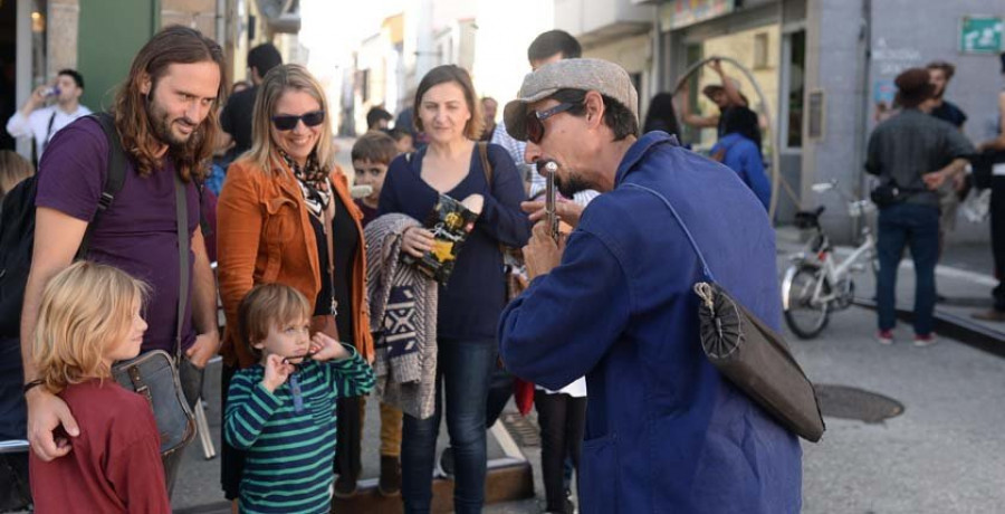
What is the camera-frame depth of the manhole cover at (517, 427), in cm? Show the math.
Opposite edges: (509, 411), (537, 446)
Real size across the line of sight ~ 25.2 cm
Size in the image = sqrt((537 - 509)**2 + (446 - 411)**2) = 45 px
Focal length ~ 1130 px
Depth = focal length * real size / size in the image = 1130 * 25.2 / 45 = 632.8 cm
